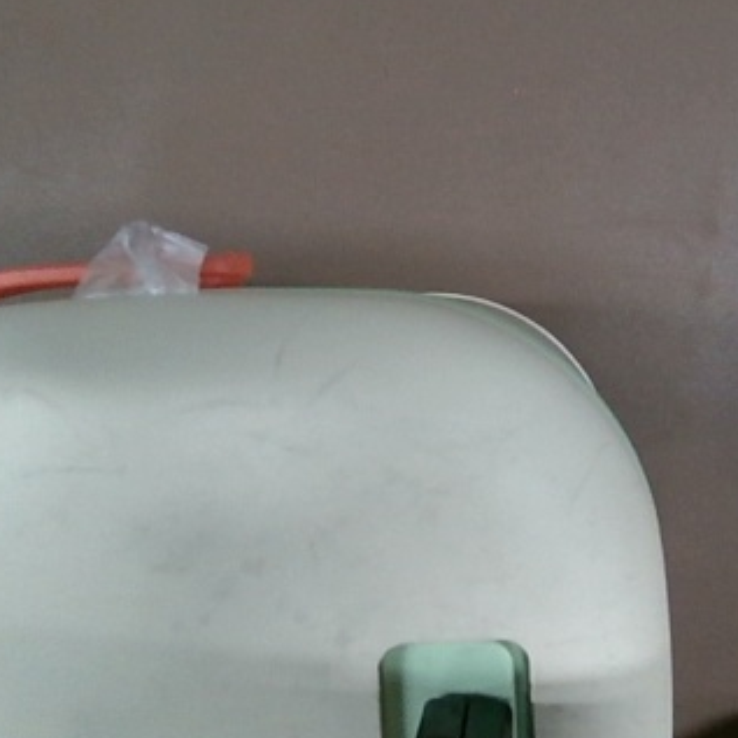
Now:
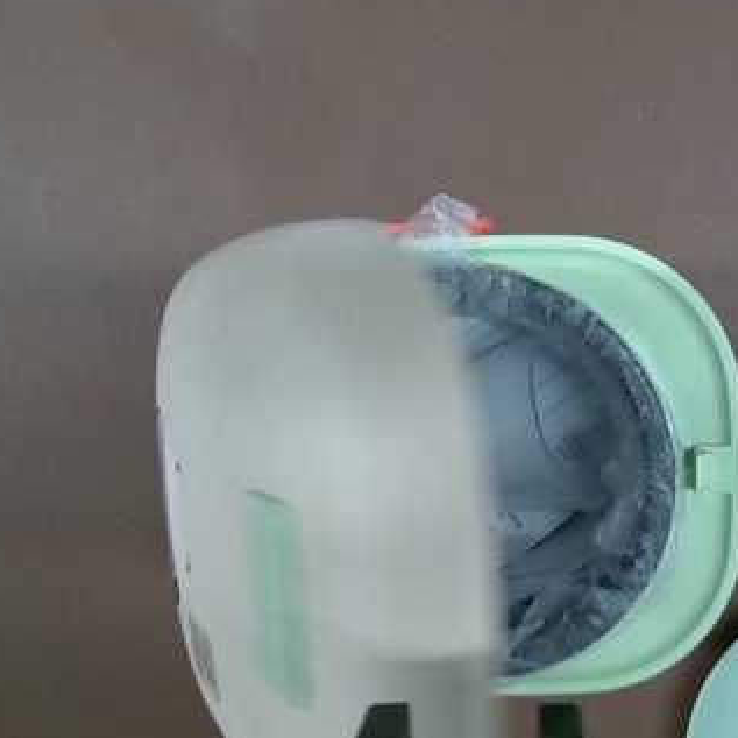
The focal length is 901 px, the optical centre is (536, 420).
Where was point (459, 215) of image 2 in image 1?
[175, 258]
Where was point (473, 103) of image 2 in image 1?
[282, 68]
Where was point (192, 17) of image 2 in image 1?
out of view
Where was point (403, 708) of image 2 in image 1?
on the gripper
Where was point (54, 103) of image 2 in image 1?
out of view
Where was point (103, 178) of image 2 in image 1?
out of view
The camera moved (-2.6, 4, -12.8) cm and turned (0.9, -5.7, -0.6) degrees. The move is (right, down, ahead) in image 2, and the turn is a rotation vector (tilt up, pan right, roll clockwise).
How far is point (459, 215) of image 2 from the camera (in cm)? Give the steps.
Same point in image 1: (175, 258)
Lens distortion: small
With the camera's turn undone = (175, 258) rotated by (-0.9, 5.7, 0.6) degrees = (278, 275)
Parallax in x = 278 - 459 = -181 px
Pixels from centre = 278 - 536 = -258 px
Depth = (focal length * move right - pixels from centre * move ahead) / parallax = (901 * (-2.6) - (-258) * (-12.8)) / (-181) = (-2342.6 - 3302.4) / (-181) = -5645 / (-181) = 31.2 cm
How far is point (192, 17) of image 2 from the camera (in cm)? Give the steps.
Same point in image 1: out of view, so can't triangulate
Estimated depth ~ 47.1 cm
